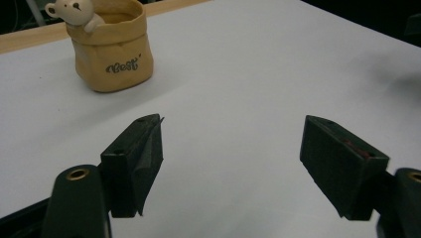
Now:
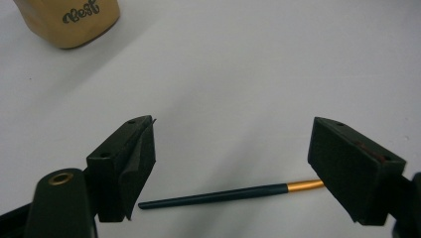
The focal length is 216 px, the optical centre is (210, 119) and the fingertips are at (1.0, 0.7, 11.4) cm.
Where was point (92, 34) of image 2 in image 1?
[125, 84]
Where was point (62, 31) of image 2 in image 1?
[101, 77]
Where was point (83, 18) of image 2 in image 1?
[123, 71]
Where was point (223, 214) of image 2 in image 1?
out of view
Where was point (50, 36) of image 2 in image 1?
[90, 79]
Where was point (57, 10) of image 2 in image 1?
[104, 61]
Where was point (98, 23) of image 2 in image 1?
[133, 77]
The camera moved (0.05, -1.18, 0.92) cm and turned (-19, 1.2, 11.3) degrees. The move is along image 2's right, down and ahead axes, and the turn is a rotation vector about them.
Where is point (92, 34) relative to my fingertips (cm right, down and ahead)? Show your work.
In image 1: (125, 84)
Lens distortion: small, but there's too little parallax to triangulate reliably
Estimated depth ≈ 21.1 cm
Right of the camera = (x − centre x) × depth / focal length = (92 − 210) × 21.1 / 216 = -11.5 cm
Down from the camera = (y − centre y) × depth / focal length = (34 − 119) × 21.1 / 216 = -8.3 cm
From the fingertips = (right, down, depth) − fingertips = (-11.5, -8.3, 21.1) − (1.0, 0.7, 11.4) = (-12.5, -9.0, 9.7) cm
Between the fingers? no
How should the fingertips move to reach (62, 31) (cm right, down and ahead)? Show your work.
In image 1: (101, 77)
Lens distortion: small, but there's too little parallax to triangulate reliably
Estimated depth ≈ 19.2 cm
Right of the camera ≈ -13.4 cm
Down from the camera ≈ -7.9 cm
From the fingertips = (right, down, depth) − fingertips = (-13.4, -7.9, 19.2) − (1.0, 0.7, 11.4) = (-14.4, -8.6, 7.8) cm
Between the fingers? no
